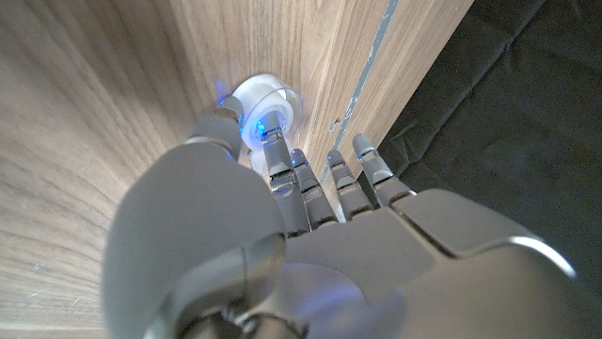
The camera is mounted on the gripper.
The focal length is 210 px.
less depth (point (394, 121) vs point (403, 48)) = point (403, 48)
point (407, 28) depth value (millimetres) = 246
camera distance difference point (335, 122) vs point (61, 326) (millimetres) = 106
point (451, 140) depth value (millimetres) = 485
